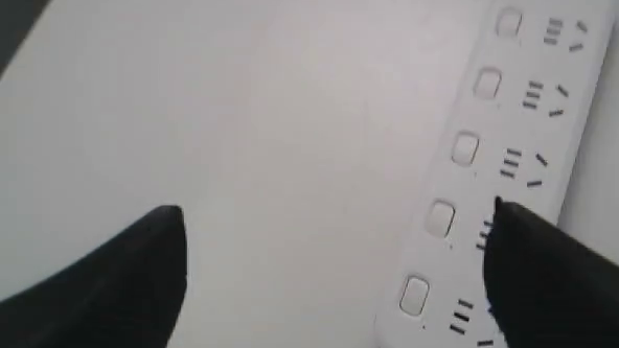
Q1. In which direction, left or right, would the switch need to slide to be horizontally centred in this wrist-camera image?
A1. left

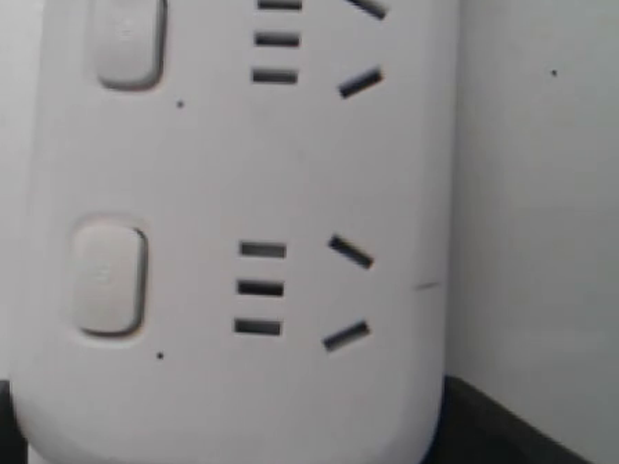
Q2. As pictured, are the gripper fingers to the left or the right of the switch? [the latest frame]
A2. right

